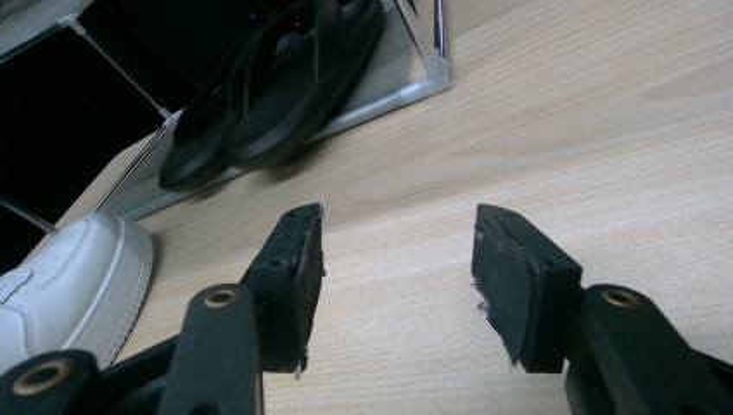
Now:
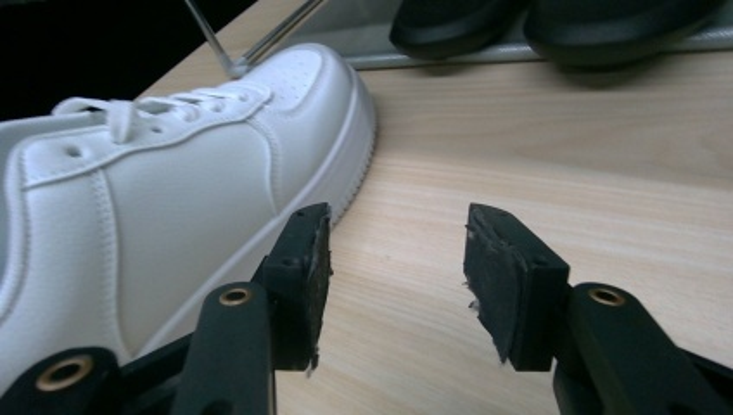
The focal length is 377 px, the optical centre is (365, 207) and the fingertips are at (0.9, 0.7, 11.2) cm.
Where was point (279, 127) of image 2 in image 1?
[34, 299]
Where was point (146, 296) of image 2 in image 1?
out of view
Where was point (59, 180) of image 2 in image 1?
out of view
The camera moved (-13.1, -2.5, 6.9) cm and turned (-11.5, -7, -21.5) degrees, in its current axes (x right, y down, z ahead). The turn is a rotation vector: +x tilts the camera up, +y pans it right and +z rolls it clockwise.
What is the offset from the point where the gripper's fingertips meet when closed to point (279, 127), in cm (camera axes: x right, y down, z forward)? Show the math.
Match in image 1: (34, 299)
Lens distortion: small
With the camera's turn undone = (34, 299) rotated by (11.5, 7, 21.5) degrees = (110, 111)
Disparity in x = 110 − 279 = -169 px
Pixels from centre = 110 − 365 = -255 px
Depth = (focal length × move right − pixels from centre × move ahead) ÷ disparity = (377 × (-13.1) − (-255) × 6.9) ÷ (-169) = (-4938.7 − (-1759.5)) ÷ (-169) = -3179.2 ÷ (-169) = 18.8 cm
Right of the camera = (x − centre x) × depth ÷ focal length = (279 − 365) × 18.8 ÷ 377 = -4.3 cm
Down from the camera = (y − centre y) × depth ÷ focal length = (127 − 207) × 18.8 ÷ 377 = -4.0 cm
From the fingertips = (right, down, depth) − fingertips = (-4.3, -4.0, 18.8) − (0.9, 0.7, 11.2) = (-5.2, -4.7, 7.6) cm
Between the fingers? no
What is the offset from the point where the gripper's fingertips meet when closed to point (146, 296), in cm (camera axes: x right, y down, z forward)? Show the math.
Match in image 1: out of view, so can't triangulate
Depth by eye ≈ 13.8 cm
Right of the camera = (x − centre x) × depth ÷ focal length = (146 − 365) × 13.8 ÷ 377 = -8.0 cm
Down from the camera = (y − centre y) × depth ÷ focal length = (296 − 207) × 13.8 ÷ 377 = 3.3 cm
From the fingertips = (right, down, depth) − fingertips = (-8.0, 3.3, 13.8) − (0.9, 0.7, 11.2) = (-8.9, 2.6, 2.6) cm
Between the fingers? no
